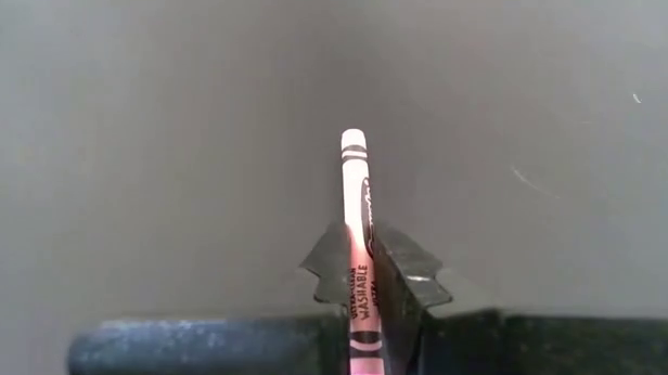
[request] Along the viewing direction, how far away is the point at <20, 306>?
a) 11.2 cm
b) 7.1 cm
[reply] a
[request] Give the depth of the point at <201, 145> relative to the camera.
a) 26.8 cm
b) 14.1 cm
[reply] b
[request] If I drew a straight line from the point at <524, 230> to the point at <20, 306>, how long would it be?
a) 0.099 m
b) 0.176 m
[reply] b
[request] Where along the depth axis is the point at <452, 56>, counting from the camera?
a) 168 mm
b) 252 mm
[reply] a
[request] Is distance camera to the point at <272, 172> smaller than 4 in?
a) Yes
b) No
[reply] b
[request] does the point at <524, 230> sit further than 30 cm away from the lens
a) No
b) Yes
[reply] a
